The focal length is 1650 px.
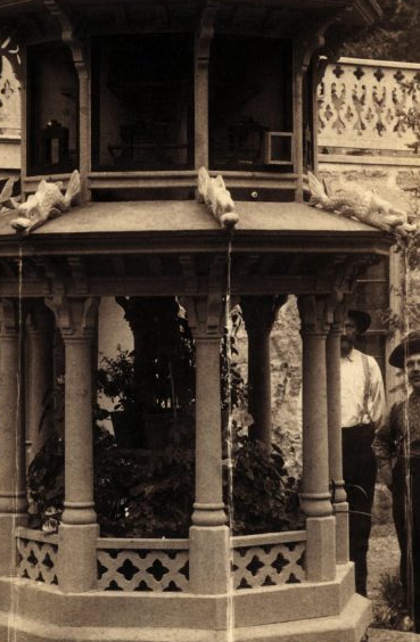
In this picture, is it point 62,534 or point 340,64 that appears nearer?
point 62,534

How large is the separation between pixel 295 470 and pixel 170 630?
789cm

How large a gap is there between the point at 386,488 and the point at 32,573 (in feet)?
30.3

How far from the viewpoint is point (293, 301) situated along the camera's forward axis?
15145 mm

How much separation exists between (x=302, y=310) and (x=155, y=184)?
823mm

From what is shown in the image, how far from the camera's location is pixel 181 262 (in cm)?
640

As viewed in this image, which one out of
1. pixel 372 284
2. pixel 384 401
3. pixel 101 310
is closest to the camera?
pixel 384 401

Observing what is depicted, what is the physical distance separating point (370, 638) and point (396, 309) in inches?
300

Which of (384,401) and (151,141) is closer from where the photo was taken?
(151,141)

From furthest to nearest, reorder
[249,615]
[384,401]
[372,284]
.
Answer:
[372,284] → [384,401] → [249,615]

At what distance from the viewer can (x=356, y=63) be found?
14.3m

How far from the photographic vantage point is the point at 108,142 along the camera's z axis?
6.76m

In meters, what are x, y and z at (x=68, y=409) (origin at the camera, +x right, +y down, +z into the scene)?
(-0.56, 0.35, 6.62)

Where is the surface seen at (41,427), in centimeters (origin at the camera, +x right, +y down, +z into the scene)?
(-75, 47, 739)

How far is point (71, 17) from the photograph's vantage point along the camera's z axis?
6603 mm

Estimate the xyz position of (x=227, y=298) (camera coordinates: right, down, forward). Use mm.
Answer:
(67, -87, 6485)

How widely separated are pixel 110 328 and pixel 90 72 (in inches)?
283

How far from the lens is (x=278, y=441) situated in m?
14.5

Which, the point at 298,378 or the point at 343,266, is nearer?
the point at 343,266

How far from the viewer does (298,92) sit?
6913mm

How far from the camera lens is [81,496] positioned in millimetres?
6615

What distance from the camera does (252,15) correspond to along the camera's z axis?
6.68 m

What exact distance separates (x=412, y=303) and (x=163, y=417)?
24.0 feet
